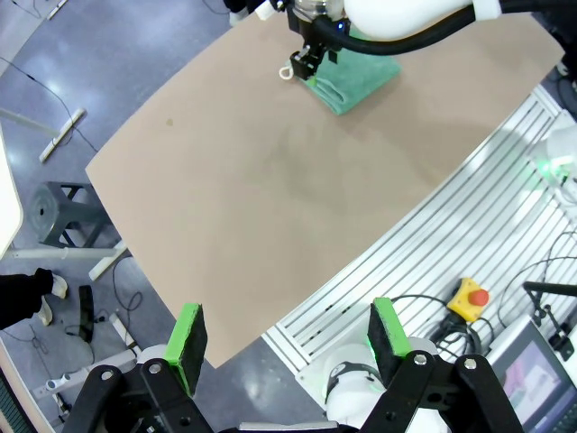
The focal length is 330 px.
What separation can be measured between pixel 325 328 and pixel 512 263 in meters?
0.50

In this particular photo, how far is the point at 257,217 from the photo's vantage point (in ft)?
2.13

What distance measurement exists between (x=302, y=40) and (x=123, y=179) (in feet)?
1.75

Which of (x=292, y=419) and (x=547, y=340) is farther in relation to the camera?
(x=292, y=419)

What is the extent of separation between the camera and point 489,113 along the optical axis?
590 millimetres

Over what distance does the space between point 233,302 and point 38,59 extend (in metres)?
2.97

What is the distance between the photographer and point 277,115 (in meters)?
0.66

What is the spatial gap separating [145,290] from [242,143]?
1269 mm

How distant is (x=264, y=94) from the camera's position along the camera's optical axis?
26.43 inches

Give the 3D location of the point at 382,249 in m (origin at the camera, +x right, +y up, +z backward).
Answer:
(0.220, -0.062, -0.738)

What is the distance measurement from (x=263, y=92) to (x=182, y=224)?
1.093 feet

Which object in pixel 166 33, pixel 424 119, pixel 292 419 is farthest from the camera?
pixel 166 33

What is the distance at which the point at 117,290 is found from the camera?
164.2cm

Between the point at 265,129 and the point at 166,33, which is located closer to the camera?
the point at 265,129

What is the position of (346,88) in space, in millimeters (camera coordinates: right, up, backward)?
(124, 281, -643)

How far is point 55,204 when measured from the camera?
131.1 cm

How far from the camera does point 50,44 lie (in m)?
2.00

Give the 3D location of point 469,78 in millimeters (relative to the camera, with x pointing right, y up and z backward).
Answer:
(404, 319, -602)

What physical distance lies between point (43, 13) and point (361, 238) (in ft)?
11.58

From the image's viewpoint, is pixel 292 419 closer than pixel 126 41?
Yes

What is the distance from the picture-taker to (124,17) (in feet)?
6.11

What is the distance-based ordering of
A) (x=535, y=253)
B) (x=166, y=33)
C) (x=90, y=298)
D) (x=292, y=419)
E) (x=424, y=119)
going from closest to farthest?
(x=424, y=119) < (x=535, y=253) < (x=292, y=419) < (x=90, y=298) < (x=166, y=33)

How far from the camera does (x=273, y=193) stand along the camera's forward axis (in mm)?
649
